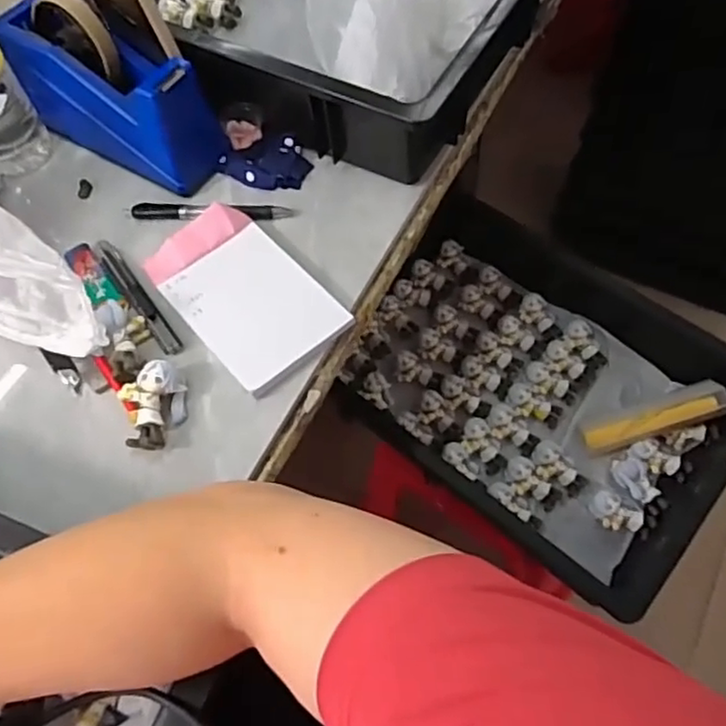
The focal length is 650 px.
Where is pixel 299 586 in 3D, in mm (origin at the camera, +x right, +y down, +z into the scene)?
(-24, 85, 246)

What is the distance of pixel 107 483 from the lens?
1.451 ft

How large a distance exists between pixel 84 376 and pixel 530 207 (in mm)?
1096

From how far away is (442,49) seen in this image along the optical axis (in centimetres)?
53.9

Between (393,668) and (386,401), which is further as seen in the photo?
(386,401)

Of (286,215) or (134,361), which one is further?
(286,215)

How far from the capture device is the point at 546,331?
761 millimetres

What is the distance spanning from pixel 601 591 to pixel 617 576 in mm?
29

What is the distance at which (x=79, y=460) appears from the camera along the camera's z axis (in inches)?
17.62

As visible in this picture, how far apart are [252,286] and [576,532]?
0.40 meters

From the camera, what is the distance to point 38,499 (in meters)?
0.44

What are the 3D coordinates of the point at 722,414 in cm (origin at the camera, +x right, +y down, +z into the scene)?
(34.9, 5.0, 63.0)

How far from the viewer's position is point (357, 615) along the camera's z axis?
0.765 feet

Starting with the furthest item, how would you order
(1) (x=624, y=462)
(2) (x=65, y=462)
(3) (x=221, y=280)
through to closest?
(1) (x=624, y=462) → (3) (x=221, y=280) → (2) (x=65, y=462)

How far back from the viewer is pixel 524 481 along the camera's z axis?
0.67 meters

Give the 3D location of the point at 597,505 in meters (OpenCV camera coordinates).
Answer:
(0.234, 0.143, 0.647)

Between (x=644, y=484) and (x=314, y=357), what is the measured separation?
0.39 m

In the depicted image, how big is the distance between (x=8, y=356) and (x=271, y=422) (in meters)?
0.22

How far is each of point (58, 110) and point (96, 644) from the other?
0.48 m

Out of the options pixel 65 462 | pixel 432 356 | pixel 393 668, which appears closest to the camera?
pixel 393 668

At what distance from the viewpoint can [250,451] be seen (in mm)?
443

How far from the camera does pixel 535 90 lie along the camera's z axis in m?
1.25
